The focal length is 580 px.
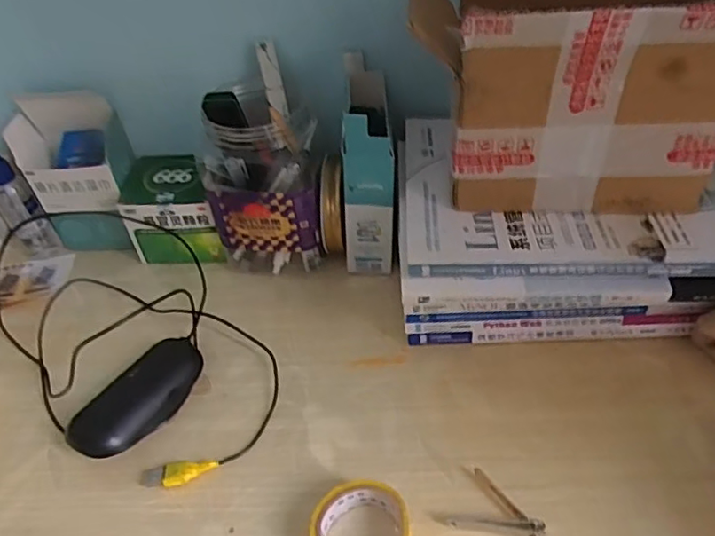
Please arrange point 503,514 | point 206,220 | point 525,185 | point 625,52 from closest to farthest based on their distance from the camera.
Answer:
point 625,52 → point 503,514 → point 525,185 → point 206,220

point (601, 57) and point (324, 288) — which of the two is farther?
point (324, 288)

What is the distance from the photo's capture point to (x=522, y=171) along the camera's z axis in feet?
1.32

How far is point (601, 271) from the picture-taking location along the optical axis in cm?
39.0

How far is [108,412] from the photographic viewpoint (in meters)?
0.41

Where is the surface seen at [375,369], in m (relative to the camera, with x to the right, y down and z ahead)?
(0.014, 0.081, 0.460)

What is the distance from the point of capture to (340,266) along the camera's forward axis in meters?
0.54

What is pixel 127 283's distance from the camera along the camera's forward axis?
21.41 inches

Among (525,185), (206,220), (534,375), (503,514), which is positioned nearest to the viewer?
(503,514)

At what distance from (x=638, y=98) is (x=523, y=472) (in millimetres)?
254

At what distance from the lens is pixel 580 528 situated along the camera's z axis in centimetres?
36.2

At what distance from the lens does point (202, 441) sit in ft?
1.39

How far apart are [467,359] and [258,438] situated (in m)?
0.17

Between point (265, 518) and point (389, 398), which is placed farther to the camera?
point (389, 398)

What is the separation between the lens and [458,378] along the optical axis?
44.7 cm

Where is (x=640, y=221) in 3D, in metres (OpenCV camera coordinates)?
(0.203, -0.033, 0.414)

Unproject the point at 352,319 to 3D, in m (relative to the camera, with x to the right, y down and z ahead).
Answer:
(-0.004, 0.044, 0.496)

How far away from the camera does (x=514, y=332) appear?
0.46 metres

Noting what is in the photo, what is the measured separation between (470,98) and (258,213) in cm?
20.6

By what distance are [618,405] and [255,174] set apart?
1.127 ft

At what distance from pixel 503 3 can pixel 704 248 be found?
0.22 metres

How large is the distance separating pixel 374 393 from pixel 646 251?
0.715ft
